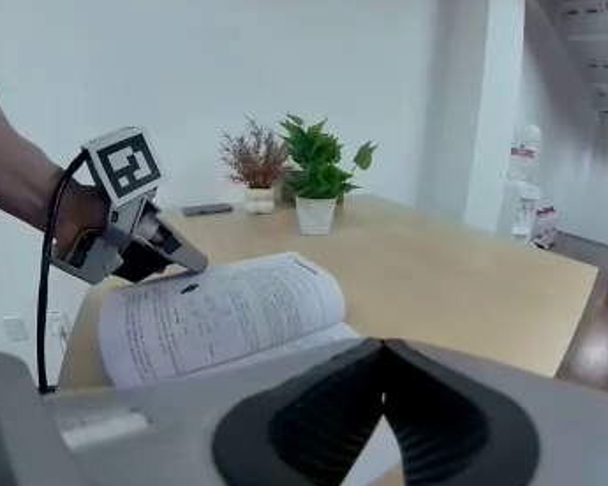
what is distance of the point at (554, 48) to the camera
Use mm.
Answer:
Roughly 1683 mm.
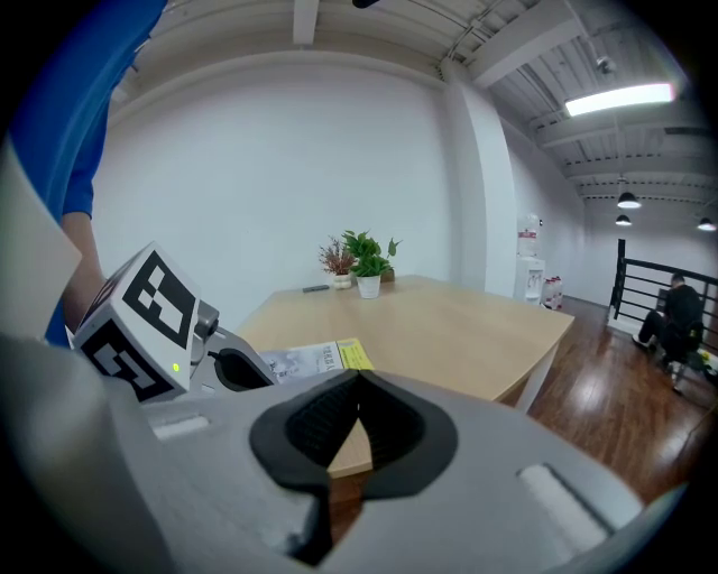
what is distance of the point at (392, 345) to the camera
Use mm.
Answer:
Roughly 360 mm.
